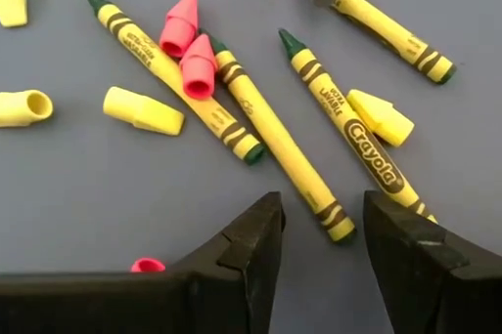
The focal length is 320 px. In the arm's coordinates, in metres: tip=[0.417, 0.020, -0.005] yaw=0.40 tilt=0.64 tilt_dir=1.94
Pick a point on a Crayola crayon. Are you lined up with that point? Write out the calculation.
Crayola crayon: pixel (363, 149)
Where the gripper would land if lowered vertically: (322, 212)
Error right in the image ~ 0.014 m
Error up in the image ~ 0.021 m
Image right, in the arm's axes = (cos(yaw), sin(yaw)) = (cos(0.40), sin(0.40)) = (0.921, 0.389)
Image up, in the arm's axes = (-sin(yaw), cos(yaw)) = (-0.389, 0.921)
Move = error right * image right + error up * image up = 0.014 * (0.921, 0.389) + 0.021 * (-0.389, 0.921) = (0.005, 0.025) m
Target = tip + move = (0.417, 0.020) + (0.005, 0.025) = (0.422, 0.045) m
Length of the move = sqrt(0.005**2 + 0.025**2) = 0.025 m
Lined up (within 0.02 m)? 0.025 >= 0.02, so no
